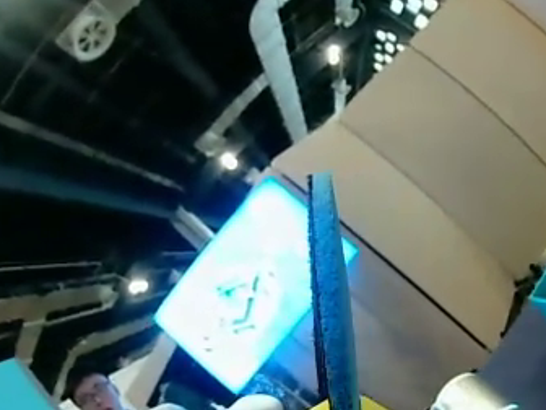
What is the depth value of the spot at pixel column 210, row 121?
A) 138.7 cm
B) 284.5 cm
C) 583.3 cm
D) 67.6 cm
C) 583.3 cm
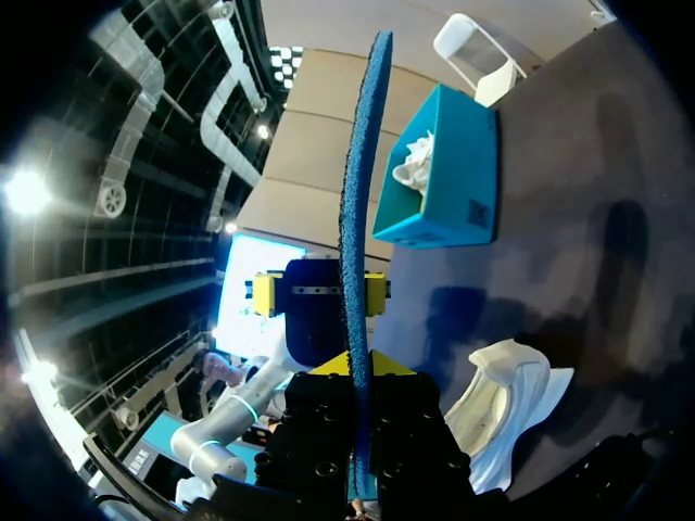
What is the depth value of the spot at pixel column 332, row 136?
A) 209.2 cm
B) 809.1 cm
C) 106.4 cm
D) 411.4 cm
A) 209.2 cm
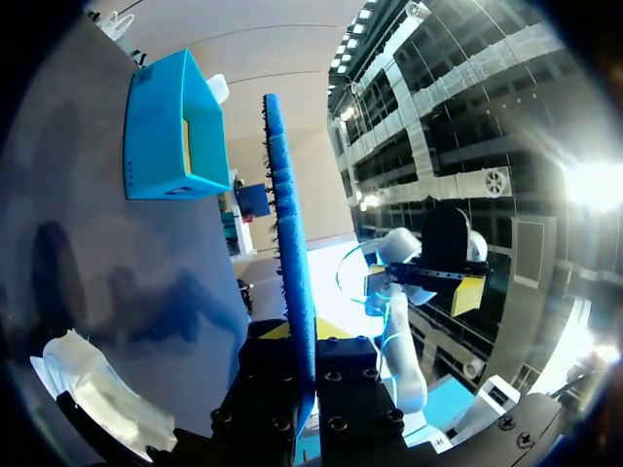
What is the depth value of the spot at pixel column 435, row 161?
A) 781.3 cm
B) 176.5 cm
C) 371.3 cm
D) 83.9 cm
C) 371.3 cm
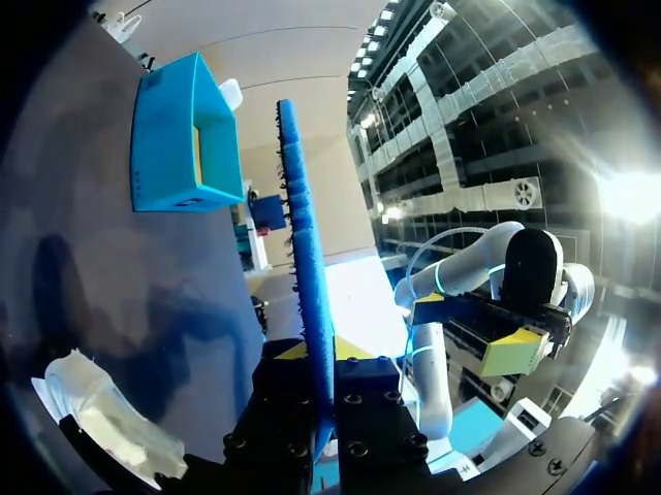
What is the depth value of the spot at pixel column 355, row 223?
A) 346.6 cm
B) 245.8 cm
B) 245.8 cm
